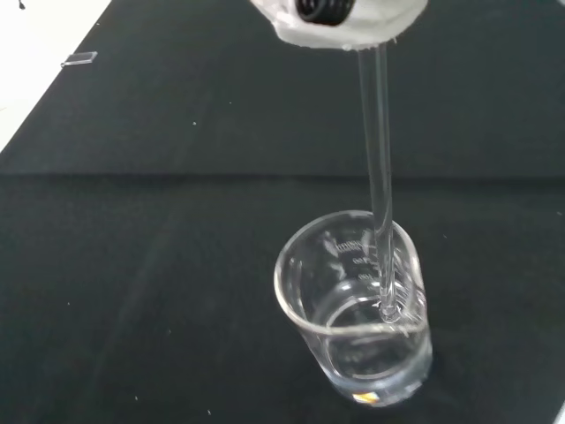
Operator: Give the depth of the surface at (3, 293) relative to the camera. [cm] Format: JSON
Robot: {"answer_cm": 44.1}
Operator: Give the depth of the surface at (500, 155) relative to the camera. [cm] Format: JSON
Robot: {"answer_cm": 39.1}
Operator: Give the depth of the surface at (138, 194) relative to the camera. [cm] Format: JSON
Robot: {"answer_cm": 47.1}
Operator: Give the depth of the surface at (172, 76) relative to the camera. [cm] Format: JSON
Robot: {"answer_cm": 57.3}
